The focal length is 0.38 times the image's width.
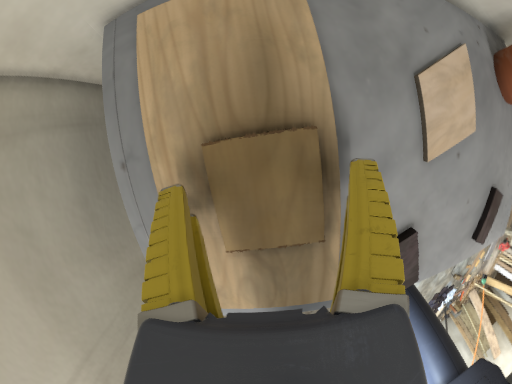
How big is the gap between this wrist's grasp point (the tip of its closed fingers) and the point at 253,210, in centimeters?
2.2

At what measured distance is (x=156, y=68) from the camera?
0.465 ft

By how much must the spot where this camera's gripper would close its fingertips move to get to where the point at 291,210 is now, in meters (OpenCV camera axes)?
(0.020, 0.013, 0.011)

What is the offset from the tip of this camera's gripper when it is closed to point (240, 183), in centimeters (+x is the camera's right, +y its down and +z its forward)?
(-2.2, -0.9, 0.8)

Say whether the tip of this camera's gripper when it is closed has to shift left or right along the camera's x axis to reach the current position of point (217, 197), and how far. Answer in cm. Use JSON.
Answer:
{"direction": "left", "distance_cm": 4.1}

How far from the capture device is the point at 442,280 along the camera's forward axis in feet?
4.171

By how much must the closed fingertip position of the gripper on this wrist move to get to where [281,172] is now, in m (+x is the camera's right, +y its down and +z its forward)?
(0.011, -0.017, 0.003)

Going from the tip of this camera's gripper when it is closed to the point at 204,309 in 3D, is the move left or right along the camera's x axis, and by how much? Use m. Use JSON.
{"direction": "left", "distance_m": 0.030}

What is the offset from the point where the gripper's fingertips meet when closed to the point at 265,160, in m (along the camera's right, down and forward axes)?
(-0.002, -0.026, 0.001)

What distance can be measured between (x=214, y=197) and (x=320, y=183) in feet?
0.286

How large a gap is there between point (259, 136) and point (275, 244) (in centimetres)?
9.3

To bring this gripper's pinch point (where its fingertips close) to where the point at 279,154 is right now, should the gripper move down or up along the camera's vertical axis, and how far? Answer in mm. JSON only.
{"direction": "up", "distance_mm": 30}

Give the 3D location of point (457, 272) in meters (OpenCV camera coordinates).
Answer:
(2.338, 0.934, 1.237)

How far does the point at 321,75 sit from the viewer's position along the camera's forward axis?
0.136 metres

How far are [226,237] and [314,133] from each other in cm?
11.5

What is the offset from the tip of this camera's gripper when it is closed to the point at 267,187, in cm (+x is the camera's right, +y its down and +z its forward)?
(0.0, -0.6, 0.7)

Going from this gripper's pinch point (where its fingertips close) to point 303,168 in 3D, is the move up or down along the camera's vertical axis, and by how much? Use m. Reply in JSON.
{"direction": "up", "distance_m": 0.020}

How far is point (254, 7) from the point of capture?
0.391ft

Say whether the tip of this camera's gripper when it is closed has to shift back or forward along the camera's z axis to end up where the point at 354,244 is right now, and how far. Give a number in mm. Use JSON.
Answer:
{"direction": "back", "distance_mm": 78}

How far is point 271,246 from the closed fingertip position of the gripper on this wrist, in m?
0.052
